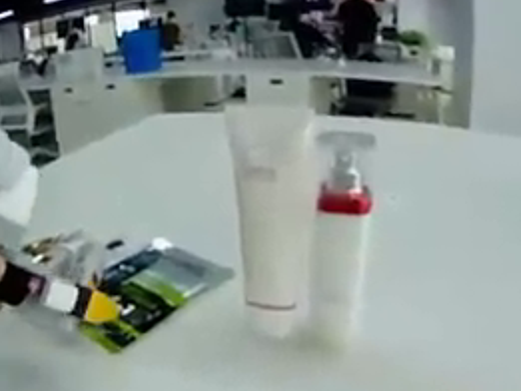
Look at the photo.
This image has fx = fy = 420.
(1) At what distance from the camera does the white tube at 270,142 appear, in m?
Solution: 0.270 meters.
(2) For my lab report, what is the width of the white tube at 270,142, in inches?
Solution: 2.0 inches.
